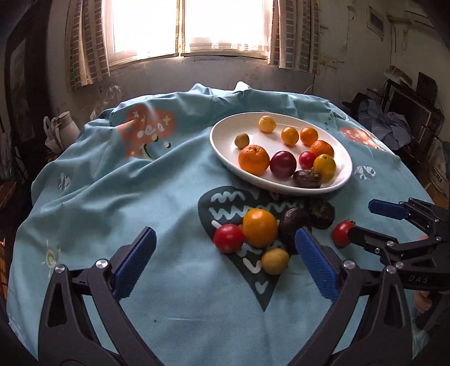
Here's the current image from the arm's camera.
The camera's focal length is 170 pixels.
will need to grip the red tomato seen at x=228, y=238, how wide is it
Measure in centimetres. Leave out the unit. 3.0
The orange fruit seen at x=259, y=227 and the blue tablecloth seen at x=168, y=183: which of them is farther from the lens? blue tablecloth
